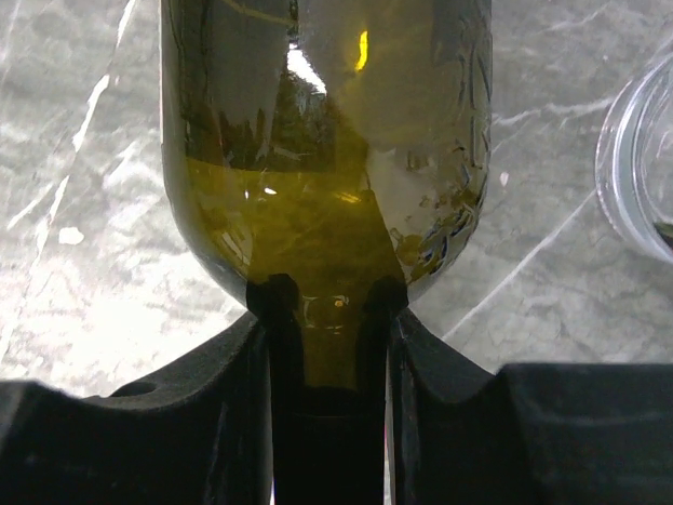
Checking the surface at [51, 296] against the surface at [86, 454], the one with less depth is the surface at [86, 454].
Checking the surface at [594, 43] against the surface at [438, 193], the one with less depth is the surface at [438, 193].
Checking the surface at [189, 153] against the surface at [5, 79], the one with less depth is the surface at [189, 153].
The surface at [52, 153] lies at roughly 0.183 m from the camera.
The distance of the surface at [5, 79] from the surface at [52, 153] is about 0.030 m.
